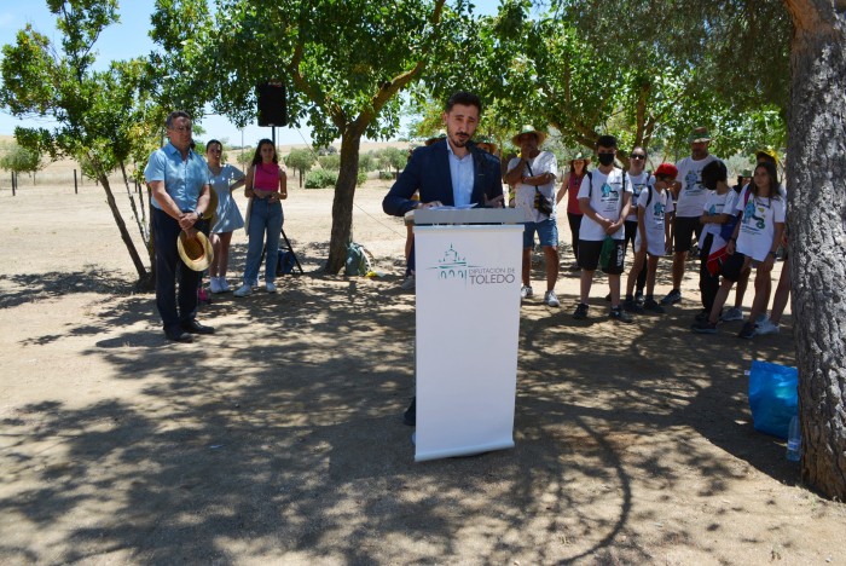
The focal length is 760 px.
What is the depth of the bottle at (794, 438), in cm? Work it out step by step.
Endpoints: (795, 415), (793, 462)
Physical size ≈ 25.8 cm
Apparent size = √((795 - 793)² + (462 - 415)²) = 47 px
Depth = focal length × physical size / apparent size = 760 × 25.8 / 47 = 417.2 cm
